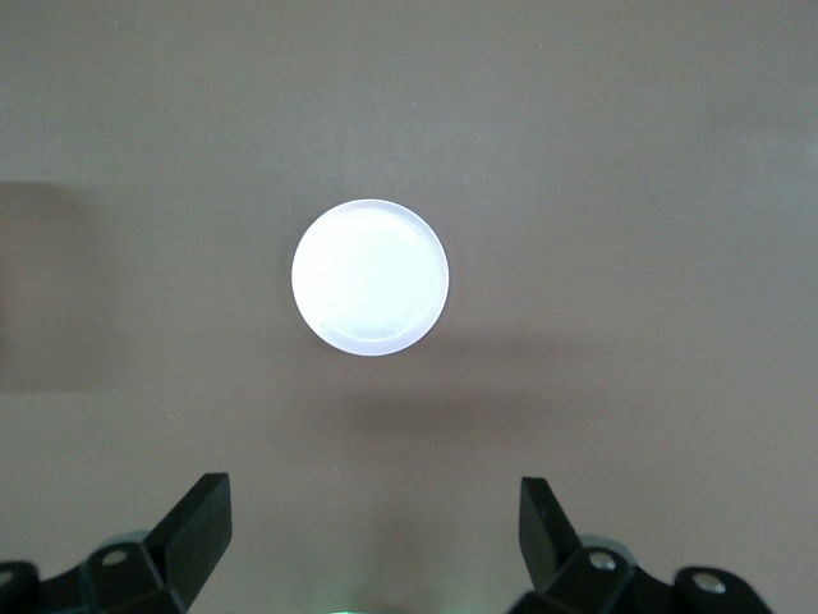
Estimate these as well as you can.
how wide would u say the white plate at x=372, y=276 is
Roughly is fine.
186 mm
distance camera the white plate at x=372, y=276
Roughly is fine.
595 mm
